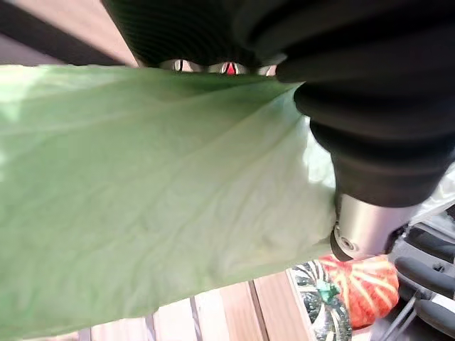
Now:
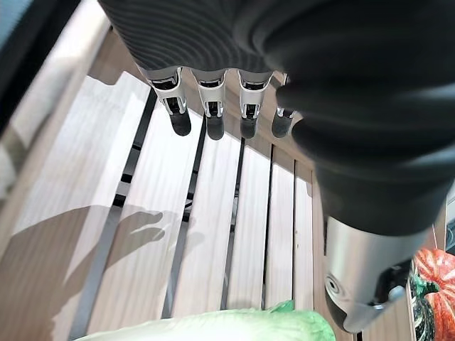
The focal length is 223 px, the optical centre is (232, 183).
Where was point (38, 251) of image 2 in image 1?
out of view
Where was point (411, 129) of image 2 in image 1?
on the gripper
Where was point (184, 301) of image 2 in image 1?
out of view
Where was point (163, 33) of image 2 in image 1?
on the gripper
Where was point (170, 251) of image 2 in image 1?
out of view
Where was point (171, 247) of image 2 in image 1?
out of view
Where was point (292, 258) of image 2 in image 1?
[198, 316]
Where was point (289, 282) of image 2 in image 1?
out of view
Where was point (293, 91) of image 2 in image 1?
on the gripper
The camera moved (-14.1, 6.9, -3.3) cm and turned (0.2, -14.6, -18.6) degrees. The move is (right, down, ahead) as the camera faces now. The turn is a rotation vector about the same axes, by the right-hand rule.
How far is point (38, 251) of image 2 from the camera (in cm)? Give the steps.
Match in image 1: out of view, so can't triangulate
Depth ≈ 17.9 cm
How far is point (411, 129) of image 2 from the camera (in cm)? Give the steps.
Match in image 1: it moves with the camera, so can't triangulate
Depth ≈ 5.1 cm
